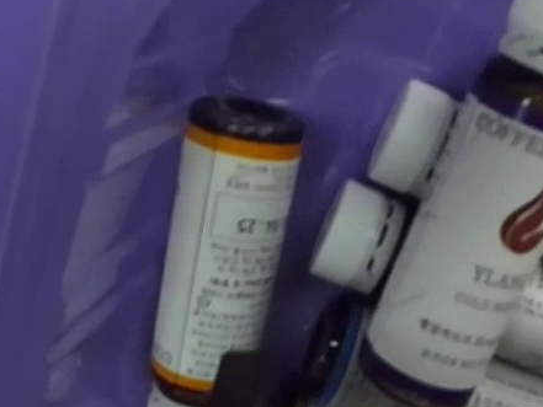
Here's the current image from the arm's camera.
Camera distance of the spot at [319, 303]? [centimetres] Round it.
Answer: 21 centimetres
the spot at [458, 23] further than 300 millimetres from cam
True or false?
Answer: False
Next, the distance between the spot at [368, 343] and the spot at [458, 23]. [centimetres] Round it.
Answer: 7 centimetres
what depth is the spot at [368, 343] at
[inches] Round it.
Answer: 7 inches
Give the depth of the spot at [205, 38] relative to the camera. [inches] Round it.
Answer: 8 inches
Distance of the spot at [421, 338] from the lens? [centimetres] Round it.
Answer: 16 centimetres
